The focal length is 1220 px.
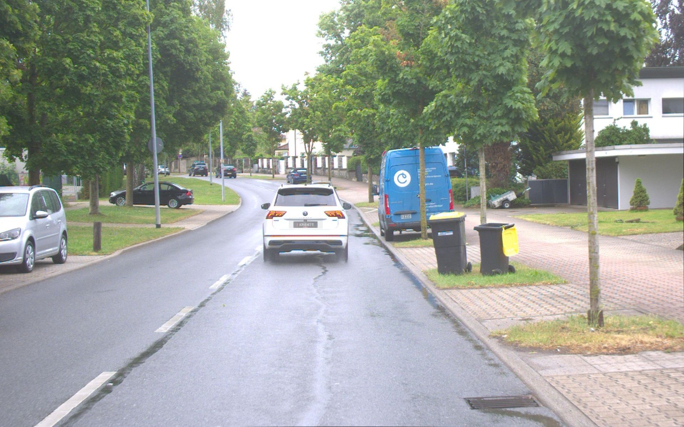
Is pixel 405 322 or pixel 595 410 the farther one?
pixel 405 322

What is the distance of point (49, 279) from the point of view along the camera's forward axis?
21586 mm

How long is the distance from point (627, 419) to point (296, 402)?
2.31 m

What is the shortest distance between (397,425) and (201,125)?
52177 mm

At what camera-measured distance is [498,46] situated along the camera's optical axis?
20602 mm

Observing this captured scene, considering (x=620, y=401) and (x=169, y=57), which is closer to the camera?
(x=620, y=401)

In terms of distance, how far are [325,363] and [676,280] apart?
8.50 metres

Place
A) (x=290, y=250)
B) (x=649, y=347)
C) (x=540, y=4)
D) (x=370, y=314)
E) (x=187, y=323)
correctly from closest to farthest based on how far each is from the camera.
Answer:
(x=649, y=347) < (x=540, y=4) < (x=187, y=323) < (x=370, y=314) < (x=290, y=250)

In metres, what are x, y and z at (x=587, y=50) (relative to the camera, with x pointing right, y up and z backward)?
(2.29, 1.46, -11.27)

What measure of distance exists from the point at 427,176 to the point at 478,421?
2594 cm

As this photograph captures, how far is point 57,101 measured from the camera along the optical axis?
3902cm

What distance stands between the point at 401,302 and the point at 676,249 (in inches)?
415

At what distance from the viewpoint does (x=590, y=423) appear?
7.94 metres

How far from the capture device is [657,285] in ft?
57.2

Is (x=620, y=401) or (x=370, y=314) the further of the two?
(x=370, y=314)

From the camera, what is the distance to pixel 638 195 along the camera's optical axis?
50.4 metres

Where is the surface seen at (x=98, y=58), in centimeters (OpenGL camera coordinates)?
(-762, 473, -3852)

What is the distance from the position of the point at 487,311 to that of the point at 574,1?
5.09 meters

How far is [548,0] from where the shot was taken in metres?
12.0

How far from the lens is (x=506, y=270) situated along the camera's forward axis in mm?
19876

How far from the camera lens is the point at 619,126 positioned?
245 feet

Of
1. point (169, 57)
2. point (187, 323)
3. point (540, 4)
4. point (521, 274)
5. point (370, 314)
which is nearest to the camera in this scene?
point (540, 4)

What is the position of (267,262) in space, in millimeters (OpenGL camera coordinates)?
(-1526, -1122, -25608)
